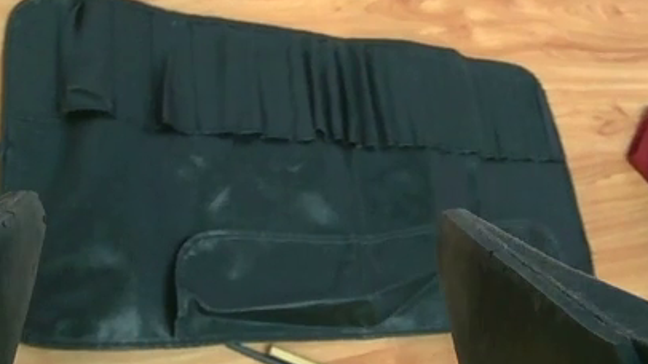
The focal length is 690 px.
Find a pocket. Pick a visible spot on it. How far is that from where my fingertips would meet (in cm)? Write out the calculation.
Where the fingertips would meet: at (237, 218), depth ≈ 14.9 cm
Pocket: at (268, 284), depth ≈ 43.3 cm
Forward = object depth - fingertip depth = 43.3 - 14.9 = 28.4 cm
Right of the fingertips ≈ 1.9 cm
Down from the fingertips ≈ 7.7 cm
Straight-line distance = √(forward² + right² + down²) = √(28.4² + 1.9² + 7.7²) = 29.5 cm
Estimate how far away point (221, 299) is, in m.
0.42
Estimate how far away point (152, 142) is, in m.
0.44
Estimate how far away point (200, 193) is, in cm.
44.0
